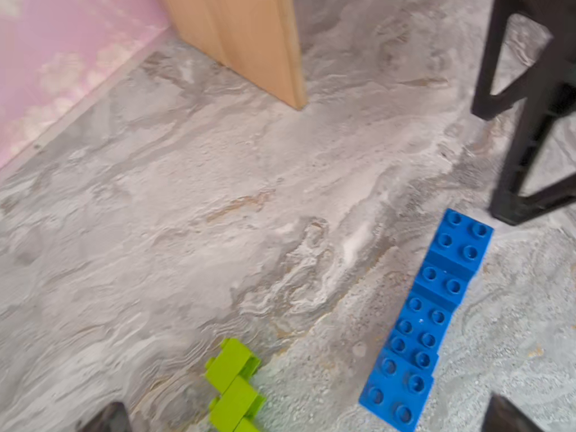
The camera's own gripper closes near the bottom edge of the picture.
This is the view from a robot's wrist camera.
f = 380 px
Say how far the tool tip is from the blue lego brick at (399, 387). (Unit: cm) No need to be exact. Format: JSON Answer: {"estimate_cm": 13}
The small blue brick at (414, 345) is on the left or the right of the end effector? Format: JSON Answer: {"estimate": "right"}
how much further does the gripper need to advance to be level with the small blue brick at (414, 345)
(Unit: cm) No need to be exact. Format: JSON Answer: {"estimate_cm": 11}
